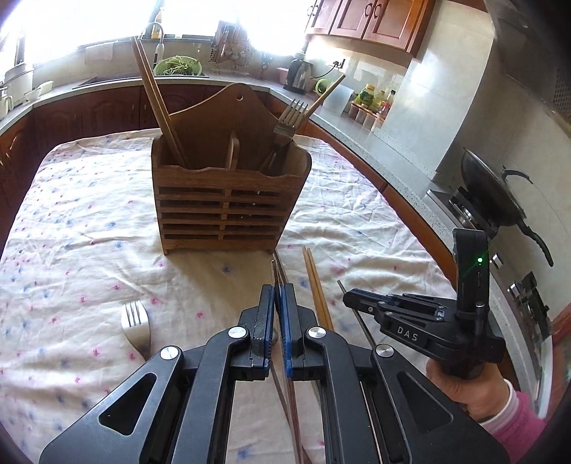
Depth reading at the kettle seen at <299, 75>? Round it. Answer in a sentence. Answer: The kettle seen at <299, 75> sits about 110 cm away.
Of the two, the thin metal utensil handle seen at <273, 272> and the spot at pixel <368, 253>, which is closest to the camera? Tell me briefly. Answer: The thin metal utensil handle seen at <273, 272>, it seems.
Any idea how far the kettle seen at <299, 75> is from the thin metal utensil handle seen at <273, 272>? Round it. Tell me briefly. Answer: Best guess: 133 cm.
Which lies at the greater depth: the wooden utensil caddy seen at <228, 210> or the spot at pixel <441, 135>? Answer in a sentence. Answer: The spot at pixel <441, 135> sits farther back.
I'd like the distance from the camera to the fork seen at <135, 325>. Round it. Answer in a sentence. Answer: I'd estimate 16 cm.
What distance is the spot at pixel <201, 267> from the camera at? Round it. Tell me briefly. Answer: 24 cm or so.
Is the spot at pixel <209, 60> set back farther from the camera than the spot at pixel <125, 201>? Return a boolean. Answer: true
